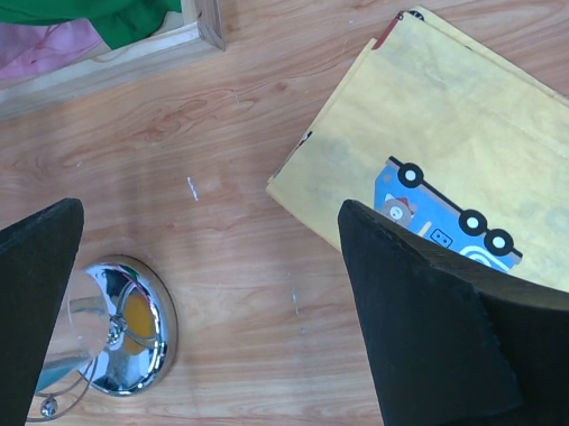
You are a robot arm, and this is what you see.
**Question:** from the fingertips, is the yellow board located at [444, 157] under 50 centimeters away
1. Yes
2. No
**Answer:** 1

